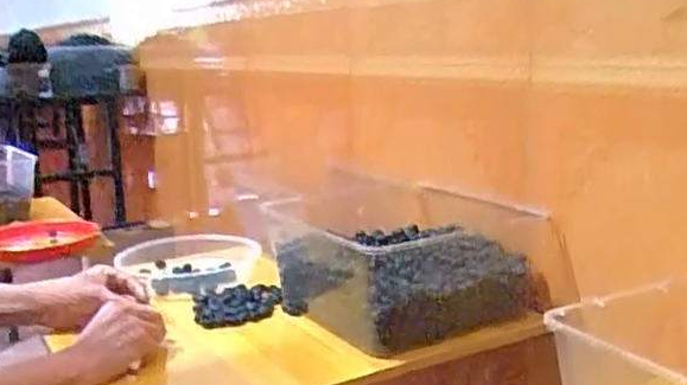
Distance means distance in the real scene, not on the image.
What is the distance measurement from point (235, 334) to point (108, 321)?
0.173m

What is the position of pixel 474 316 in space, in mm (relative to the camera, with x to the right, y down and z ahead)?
(171, 163, 989)

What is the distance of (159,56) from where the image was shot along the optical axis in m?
2.258

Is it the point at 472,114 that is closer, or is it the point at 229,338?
the point at 229,338

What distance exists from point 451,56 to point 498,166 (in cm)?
28.2

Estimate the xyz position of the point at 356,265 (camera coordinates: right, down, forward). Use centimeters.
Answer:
(1.6, 9.0, 92.8)

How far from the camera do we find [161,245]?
1347mm

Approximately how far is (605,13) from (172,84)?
187.3 centimetres

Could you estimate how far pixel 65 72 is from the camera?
2.353 m

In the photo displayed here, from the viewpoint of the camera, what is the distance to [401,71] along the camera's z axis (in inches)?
46.14

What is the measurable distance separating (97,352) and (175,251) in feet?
1.570

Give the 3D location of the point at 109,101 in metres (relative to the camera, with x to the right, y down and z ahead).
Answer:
(-0.716, -0.280, 2.335)

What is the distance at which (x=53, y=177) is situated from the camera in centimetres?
244.2

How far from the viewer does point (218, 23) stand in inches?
67.21

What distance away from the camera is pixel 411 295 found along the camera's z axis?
95.2 centimetres

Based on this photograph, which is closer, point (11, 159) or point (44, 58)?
point (11, 159)

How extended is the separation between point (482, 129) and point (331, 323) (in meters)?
0.414

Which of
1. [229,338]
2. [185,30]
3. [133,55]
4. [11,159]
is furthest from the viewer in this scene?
[133,55]

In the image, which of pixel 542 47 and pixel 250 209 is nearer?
pixel 542 47

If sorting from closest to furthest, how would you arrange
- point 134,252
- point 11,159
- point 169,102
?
point 134,252
point 11,159
point 169,102

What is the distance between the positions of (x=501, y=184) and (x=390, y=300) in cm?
43.8

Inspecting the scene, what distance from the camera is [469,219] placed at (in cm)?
108.1

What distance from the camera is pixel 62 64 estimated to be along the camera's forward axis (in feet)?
7.727
